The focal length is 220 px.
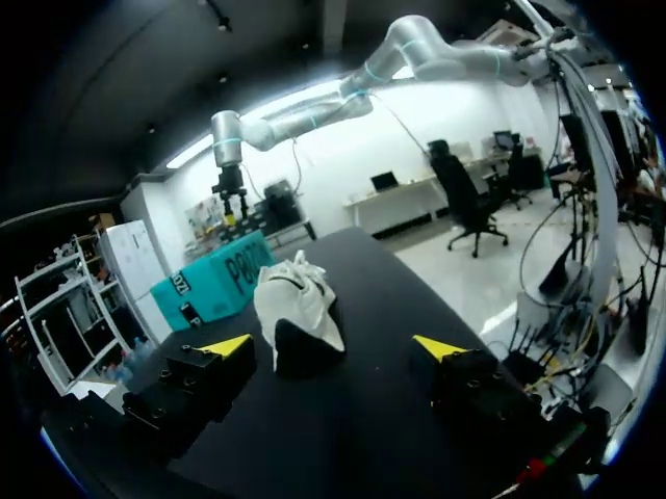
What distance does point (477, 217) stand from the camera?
169.7 centimetres

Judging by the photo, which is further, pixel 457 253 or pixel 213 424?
pixel 457 253

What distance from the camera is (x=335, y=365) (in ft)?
0.773

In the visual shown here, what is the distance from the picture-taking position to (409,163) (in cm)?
307.1

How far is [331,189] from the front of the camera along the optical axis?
315.8cm

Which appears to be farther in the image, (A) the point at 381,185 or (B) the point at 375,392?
(A) the point at 381,185

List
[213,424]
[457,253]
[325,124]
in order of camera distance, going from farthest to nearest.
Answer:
[457,253], [325,124], [213,424]

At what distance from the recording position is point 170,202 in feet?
10.237

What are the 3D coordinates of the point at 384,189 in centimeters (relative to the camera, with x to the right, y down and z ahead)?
(67.4, -87.3, 278.5)

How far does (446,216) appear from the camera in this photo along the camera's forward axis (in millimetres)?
3242

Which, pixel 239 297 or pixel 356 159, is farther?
pixel 356 159

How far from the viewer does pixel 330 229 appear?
3.334 meters

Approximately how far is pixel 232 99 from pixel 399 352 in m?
3.637

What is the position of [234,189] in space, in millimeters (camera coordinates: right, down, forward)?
(-320, -212, 637)

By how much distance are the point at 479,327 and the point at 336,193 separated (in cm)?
266.3

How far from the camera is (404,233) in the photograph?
3249 mm

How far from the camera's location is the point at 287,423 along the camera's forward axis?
0.549ft

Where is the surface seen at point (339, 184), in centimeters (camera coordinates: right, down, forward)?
(8.8, -104.8, 314.0)

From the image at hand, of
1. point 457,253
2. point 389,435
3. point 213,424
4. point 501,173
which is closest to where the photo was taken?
point 389,435

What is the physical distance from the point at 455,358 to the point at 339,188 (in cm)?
325.6

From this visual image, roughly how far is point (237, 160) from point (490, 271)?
1820 mm

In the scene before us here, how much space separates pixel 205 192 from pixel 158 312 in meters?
2.067

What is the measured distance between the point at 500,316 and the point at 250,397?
4.427 feet
